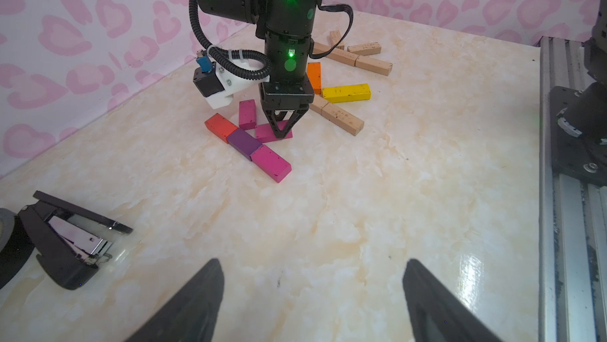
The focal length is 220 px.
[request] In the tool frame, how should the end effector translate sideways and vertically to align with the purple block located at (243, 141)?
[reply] Left by 0.113 meters, then down by 0.076 meters.
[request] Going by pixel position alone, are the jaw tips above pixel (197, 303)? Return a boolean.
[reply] True.
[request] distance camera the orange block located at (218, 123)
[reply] 0.394 meters.
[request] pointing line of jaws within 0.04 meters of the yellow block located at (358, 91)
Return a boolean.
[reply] False
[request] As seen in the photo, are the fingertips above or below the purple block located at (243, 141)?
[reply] Below.
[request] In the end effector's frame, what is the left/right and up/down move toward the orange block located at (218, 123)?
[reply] Left by 0.165 meters, then down by 0.062 meters.
